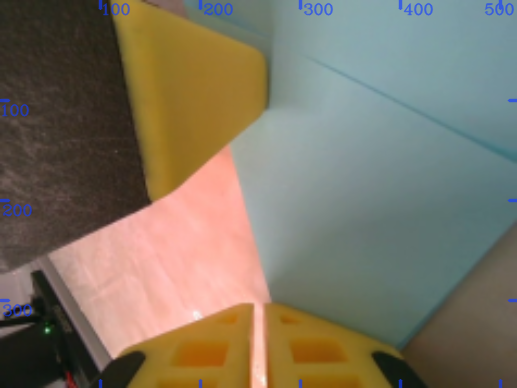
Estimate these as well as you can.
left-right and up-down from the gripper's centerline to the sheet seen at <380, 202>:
right: 1.0 in / up: 1.7 in
